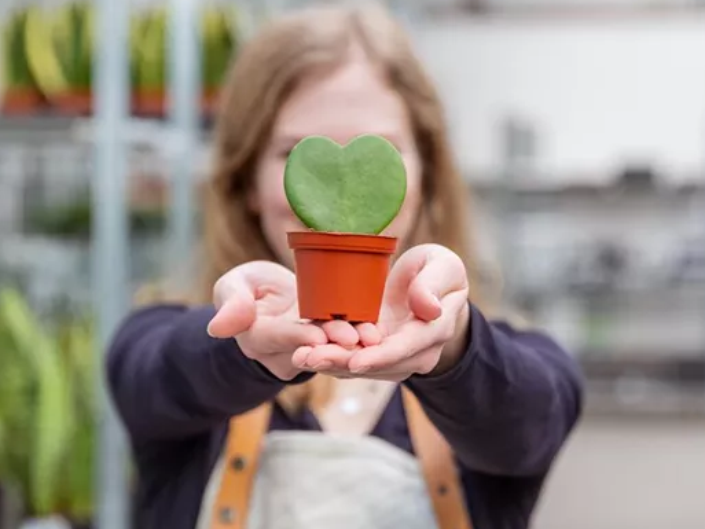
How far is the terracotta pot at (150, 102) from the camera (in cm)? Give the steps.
Edges: (132, 104), (165, 104)
Real size ≈ 7.8 cm
Size in the image = 165 - 132 = 33 px
Focal length ≈ 1280 px
Distance from the camera = focal length · real size / size in the image = 1280 · 7.8 / 33 = 302.5 cm
